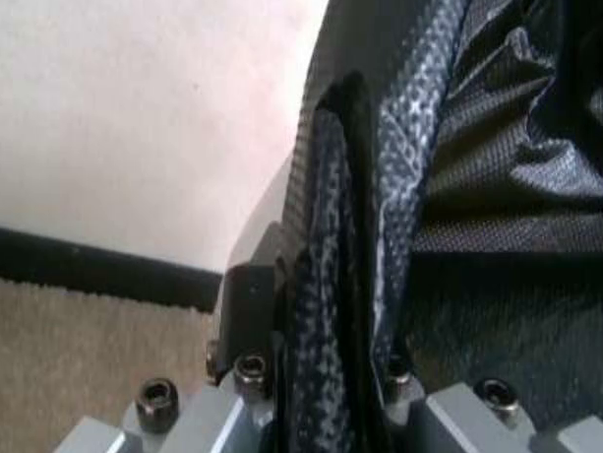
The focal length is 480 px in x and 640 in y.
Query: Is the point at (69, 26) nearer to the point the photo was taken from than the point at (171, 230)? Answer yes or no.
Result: Yes.
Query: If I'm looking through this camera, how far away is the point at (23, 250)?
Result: 42.5 centimetres.
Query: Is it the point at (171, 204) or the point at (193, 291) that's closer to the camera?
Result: The point at (171, 204).
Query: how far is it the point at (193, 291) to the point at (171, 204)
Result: 12.3 centimetres.
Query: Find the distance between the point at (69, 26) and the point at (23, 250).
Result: 19.9 centimetres.
